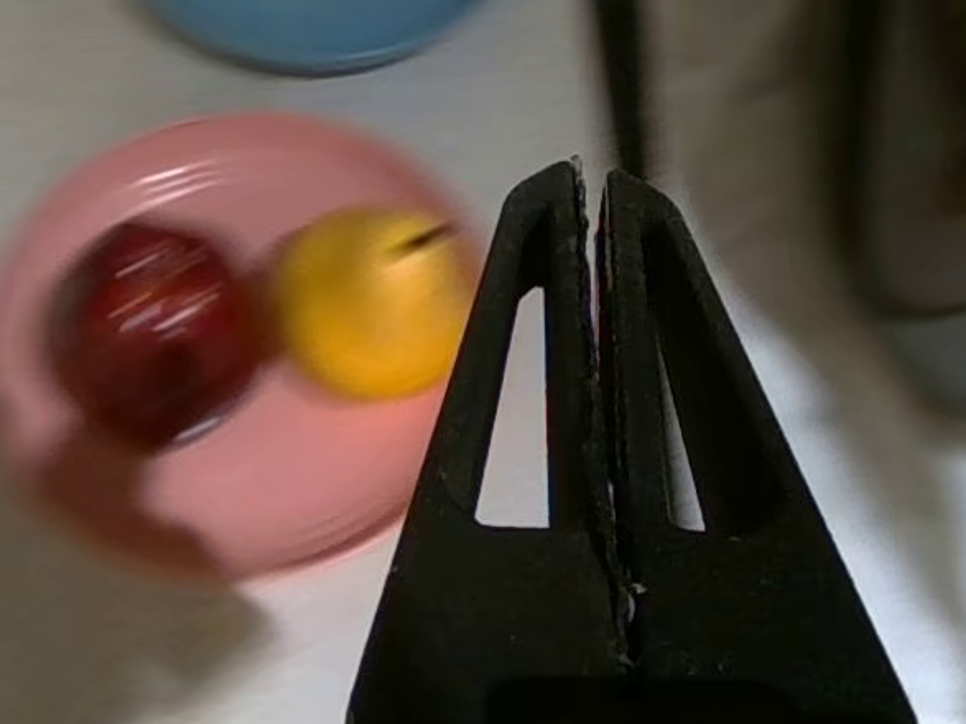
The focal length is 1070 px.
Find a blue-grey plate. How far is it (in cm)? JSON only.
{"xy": [334, 23], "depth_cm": 49.9}
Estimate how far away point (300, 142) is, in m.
0.451
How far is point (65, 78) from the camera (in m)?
0.465
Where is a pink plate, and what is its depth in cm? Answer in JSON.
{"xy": [254, 501], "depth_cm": 37.6}
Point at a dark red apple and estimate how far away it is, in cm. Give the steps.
Pixel: (160, 328)
Edge pixels: (79, 261), (225, 408)
Size in pixels = √((225 - 79)² + (408 - 261)²) = 207 px
Real size ≈ 6.7 cm
Distance = focal length × real size / size in pixels = 1070 × 6.7 / 207 = 34.6 cm
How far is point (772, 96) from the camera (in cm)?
50.1
